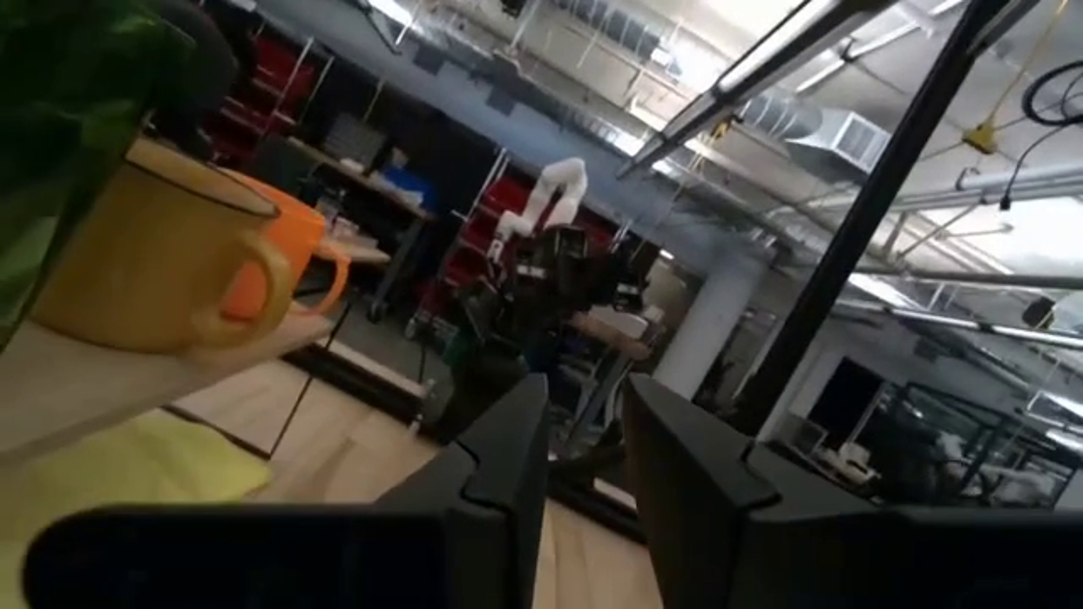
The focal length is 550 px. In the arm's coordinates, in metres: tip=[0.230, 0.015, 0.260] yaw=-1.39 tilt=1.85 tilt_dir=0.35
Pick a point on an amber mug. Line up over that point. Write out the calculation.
Amber mug: at (166, 237)
Going straight down, the gripper lands: below the picture
Gap right in the picture ≈ -0.198 m
Gap up in the picture ≈ 0.157 m
Picture right, in the arm's axes = (cos(yaw), sin(yaw)) = (cos(-1.39), sin(-1.39)) = (0.180, -0.984)
Picture up, in the arm's axes = (-sin(yaw), cos(yaw)) = (0.984, 0.180)
Move = gap right × picture right + gap up × picture up = -0.198 × (0.180, -0.984) + 0.157 × (0.984, 0.180) = (0.119, 0.223) m
Target = tip + move = (0.230, 0.015) + (0.119, 0.223) = (0.349, 0.238) m
Length of the move = √(0.119² + 0.223²) = 0.253 m
Lined up before the move (within 0.02 m)? 0.253 ≥ 0.02, so no
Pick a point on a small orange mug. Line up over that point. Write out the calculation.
Small orange mug: at (295, 230)
Going straight down, the gripper lands: below the picture
Gap right in the picture ≈ -0.204 m
Gap up in the picture ≈ 0.287 m
Picture right, in the arm's axes = (cos(yaw), sin(yaw)) = (cos(-1.39), sin(-1.39)) = (0.180, -0.984)
Picture up, in the arm's axes = (-sin(yaw), cos(yaw)) = (0.984, 0.180)
Move = gap right × picture right + gap up × picture up = -0.204 × (0.180, -0.984) + 0.287 × (0.984, 0.180) = (0.246, 0.252) m
Target = tip + move = (0.230, 0.015) + (0.246, 0.252) = (0.476, 0.267) m
Length of the move = √(0.246² + 0.252²) = 0.352 m
Lined up before the move (within 0.02 m)? 0.352 ≥ 0.02, so no
